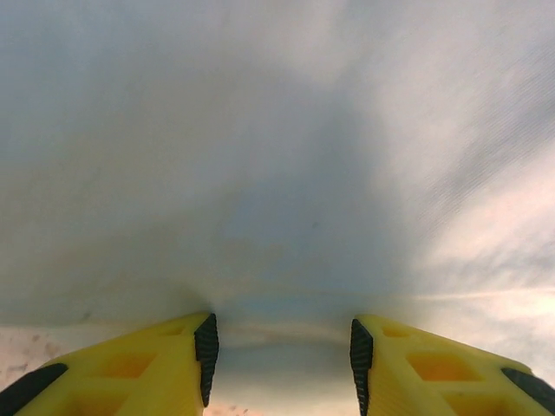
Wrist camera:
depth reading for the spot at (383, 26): 8.7 cm
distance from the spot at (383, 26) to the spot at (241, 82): 4.0 cm
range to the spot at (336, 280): 9.9 cm
